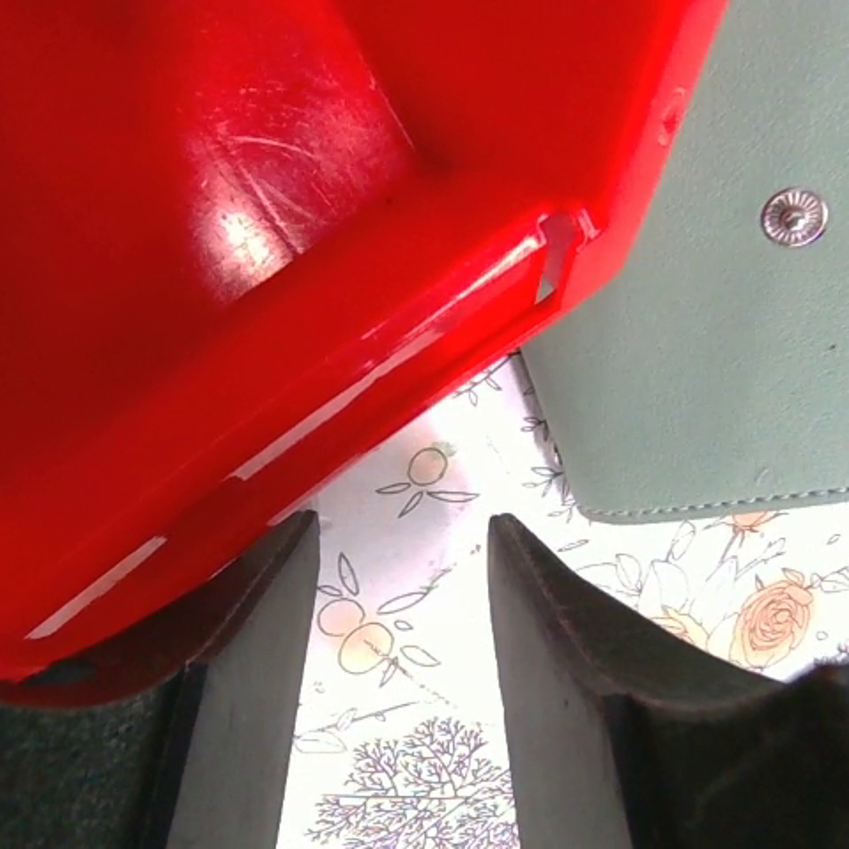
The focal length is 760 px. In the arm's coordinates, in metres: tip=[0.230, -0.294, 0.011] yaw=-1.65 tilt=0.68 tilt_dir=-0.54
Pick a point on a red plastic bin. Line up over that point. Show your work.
Red plastic bin: pixel (99, 252)
Going straight down, the gripper lands at: (389, 513)
Gap right in the image ≈ -0.051 m
Gap up in the image ≈ 0.053 m
Image right, in the arm's axes = (cos(yaw), sin(yaw)) = (cos(-1.65), sin(-1.65)) = (-0.079, -0.997)
Image up, in the arm's axes = (-sin(yaw), cos(yaw)) = (0.997, -0.079)
Move = gap right · image right + gap up · image up = -0.051 · (-0.079, -0.997) + 0.053 · (0.997, -0.079) = (0.057, 0.047) m
Goal = tip + move = (0.230, -0.294) + (0.057, 0.047) = (0.287, -0.247) m
Length of the move = √(0.057² + 0.047²) = 0.074 m
Already lined up (within 0.02 m)? 0.074 ≥ 0.02, so no
